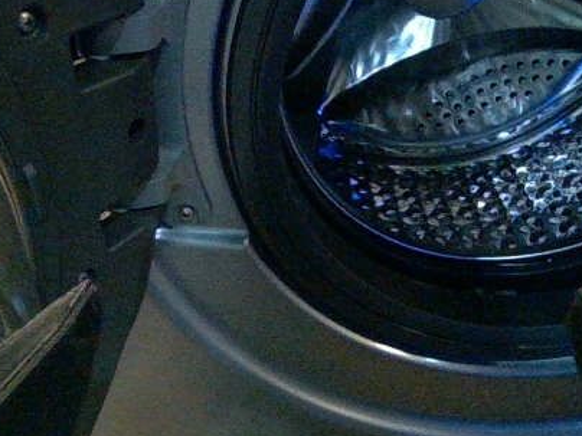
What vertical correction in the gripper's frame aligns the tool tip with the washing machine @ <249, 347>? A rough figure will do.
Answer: Down 0.22 meters.
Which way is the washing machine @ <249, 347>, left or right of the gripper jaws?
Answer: Left.
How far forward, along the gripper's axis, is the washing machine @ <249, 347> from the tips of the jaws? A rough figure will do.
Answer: 0.21 meters.
